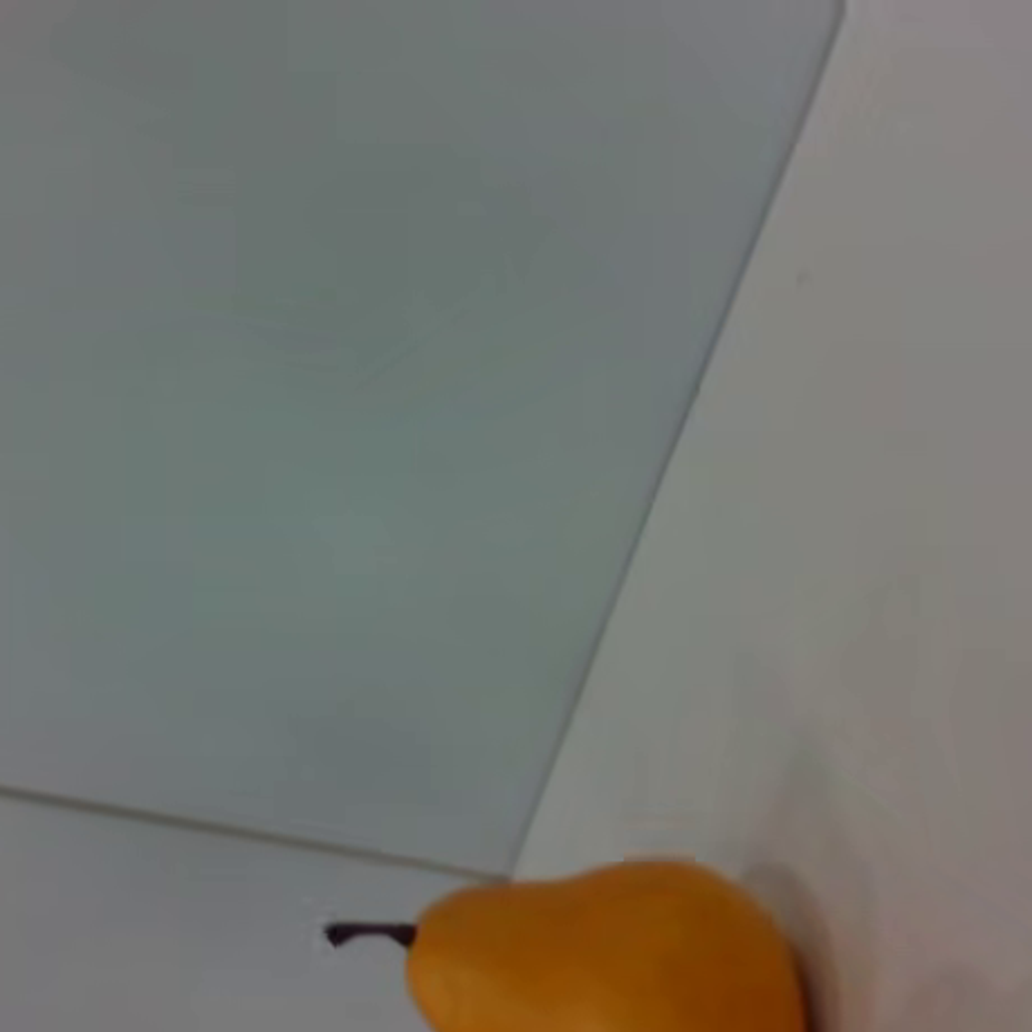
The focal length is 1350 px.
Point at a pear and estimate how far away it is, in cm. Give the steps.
Position in the image: (606, 970)
Edges: (407, 969), (802, 969)
Size in pixels = 802 - 407 = 395 px
Actual size ≈ 8.3 cm
Depth = focal length × actual size / size in pixels = 1350 × 8.3 / 395 = 28.4 cm
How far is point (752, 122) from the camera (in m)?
0.391
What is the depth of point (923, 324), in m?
0.294
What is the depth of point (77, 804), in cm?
49.4
